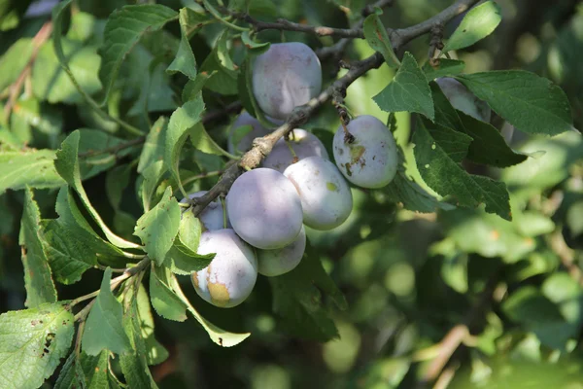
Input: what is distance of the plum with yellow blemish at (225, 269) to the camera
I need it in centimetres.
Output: 45.8 cm.
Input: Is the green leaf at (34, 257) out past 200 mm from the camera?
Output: Yes.
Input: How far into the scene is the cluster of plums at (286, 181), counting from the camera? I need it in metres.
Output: 0.470 m.
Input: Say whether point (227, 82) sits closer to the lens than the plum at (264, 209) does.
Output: No.
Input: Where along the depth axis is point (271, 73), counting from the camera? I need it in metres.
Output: 0.522 m.
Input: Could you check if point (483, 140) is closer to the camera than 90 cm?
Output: Yes.
